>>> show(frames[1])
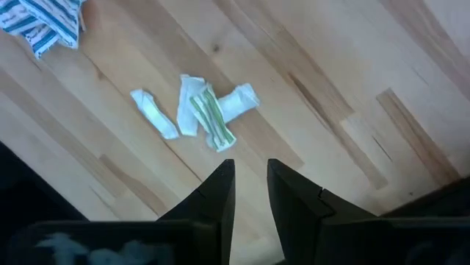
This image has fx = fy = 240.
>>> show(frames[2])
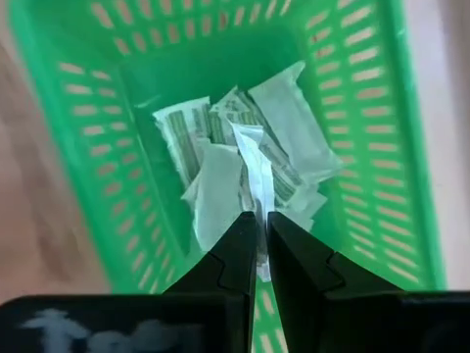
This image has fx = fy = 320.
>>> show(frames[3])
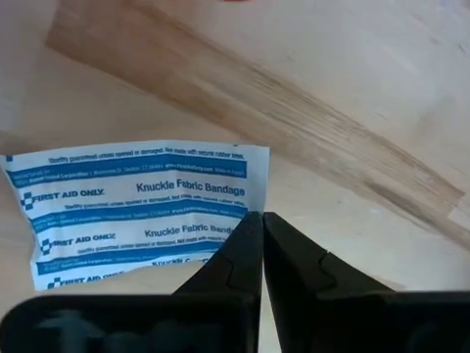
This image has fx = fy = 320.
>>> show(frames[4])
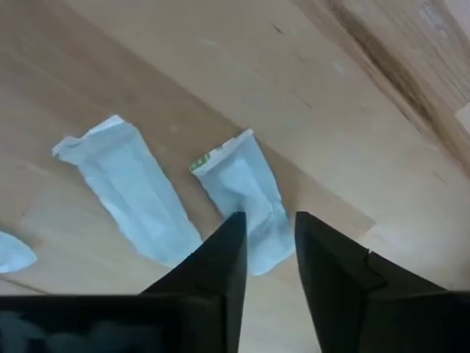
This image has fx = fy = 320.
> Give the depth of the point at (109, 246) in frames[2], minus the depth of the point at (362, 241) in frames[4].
-21 millimetres
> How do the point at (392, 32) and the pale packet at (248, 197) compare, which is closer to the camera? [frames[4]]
The point at (392, 32)
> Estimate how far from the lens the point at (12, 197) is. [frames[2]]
148 millimetres
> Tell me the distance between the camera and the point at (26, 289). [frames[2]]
155 millimetres
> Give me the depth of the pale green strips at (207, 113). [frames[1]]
204 millimetres
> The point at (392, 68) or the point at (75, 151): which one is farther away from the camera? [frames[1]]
The point at (75, 151)
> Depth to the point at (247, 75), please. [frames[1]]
195 millimetres
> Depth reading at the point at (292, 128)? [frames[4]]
95 millimetres
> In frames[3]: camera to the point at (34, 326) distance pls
34 millimetres
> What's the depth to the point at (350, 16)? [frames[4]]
80 millimetres
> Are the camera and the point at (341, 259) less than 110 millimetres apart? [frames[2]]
Yes
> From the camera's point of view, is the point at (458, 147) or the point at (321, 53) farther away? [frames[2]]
The point at (458, 147)
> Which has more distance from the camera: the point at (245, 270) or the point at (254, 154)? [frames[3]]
The point at (254, 154)
